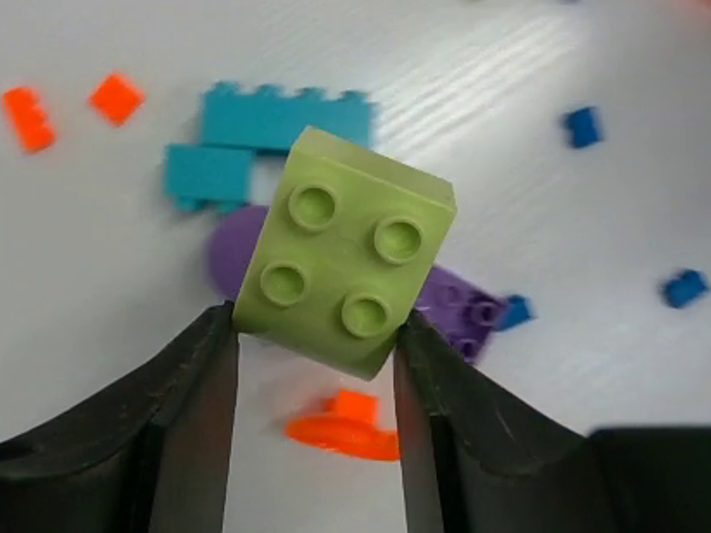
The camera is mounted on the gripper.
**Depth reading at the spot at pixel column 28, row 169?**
Roughly 26.6 centimetres.

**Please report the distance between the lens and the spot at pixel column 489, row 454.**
About 7.0 centimetres from the camera.

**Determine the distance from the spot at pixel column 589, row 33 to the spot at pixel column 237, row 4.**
About 14.7 centimetres apart.

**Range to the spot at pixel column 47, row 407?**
Around 27.3 centimetres.

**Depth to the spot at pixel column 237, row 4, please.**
The spot at pixel column 237, row 4 sits about 26.9 centimetres away.

